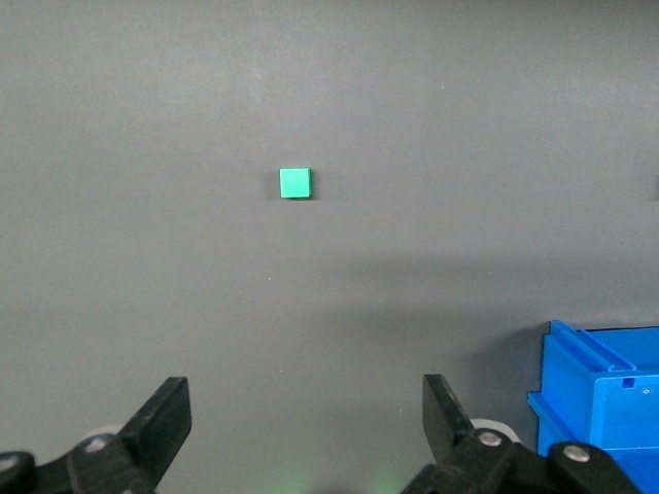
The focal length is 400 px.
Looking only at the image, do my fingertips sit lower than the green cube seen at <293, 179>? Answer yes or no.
Yes
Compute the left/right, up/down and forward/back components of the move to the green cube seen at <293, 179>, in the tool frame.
Left 0.039 metres, then up 0.122 metres, then forward 0.349 metres
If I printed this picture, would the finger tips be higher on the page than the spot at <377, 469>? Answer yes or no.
Yes
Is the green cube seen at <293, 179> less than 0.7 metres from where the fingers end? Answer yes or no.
Yes
